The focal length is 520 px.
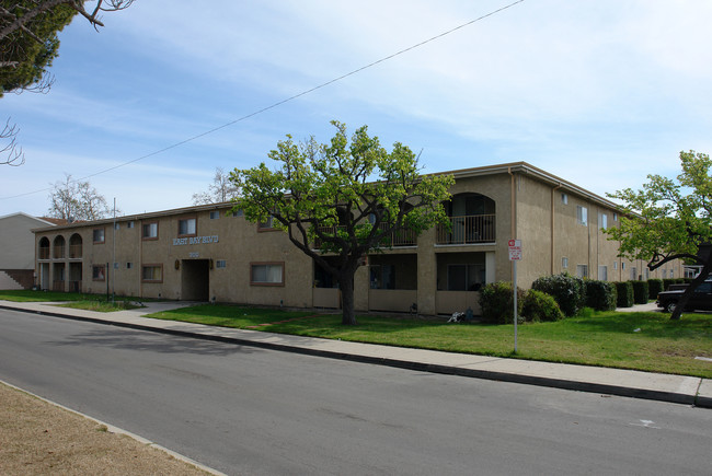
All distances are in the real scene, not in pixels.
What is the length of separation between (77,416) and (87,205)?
70.5 meters

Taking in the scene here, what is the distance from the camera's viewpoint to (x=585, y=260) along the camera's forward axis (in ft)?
85.4

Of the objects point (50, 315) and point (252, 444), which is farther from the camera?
point (50, 315)

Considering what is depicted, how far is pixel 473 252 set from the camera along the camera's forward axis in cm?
2136

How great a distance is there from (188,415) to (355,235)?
12.6 meters

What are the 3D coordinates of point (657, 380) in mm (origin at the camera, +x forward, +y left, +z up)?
(9375, -5441, -2567)

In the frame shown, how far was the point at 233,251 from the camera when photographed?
95.0ft

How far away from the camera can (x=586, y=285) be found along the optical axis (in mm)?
22203

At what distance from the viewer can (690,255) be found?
19125 millimetres

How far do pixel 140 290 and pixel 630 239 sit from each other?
29562mm

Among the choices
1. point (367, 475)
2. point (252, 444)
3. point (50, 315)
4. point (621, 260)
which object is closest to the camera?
point (367, 475)

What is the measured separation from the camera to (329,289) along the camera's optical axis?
2431 cm

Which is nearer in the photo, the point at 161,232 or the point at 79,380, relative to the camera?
the point at 79,380

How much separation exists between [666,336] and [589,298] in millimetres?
7821

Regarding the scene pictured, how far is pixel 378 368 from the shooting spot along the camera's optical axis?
11.4 meters

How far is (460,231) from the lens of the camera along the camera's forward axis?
70.2ft

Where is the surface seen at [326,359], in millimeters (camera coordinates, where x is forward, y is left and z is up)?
(12594, 703, -2945)

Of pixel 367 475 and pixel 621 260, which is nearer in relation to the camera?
pixel 367 475

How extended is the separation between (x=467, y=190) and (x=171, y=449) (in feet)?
54.8

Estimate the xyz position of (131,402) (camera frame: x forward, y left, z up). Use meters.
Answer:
(7.91, 3.41, -2.50)

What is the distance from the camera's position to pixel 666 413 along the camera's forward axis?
766cm

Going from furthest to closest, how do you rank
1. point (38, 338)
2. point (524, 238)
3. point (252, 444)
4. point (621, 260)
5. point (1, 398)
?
point (621, 260) > point (524, 238) > point (38, 338) > point (1, 398) > point (252, 444)

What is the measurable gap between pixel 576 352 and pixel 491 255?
8.27 meters
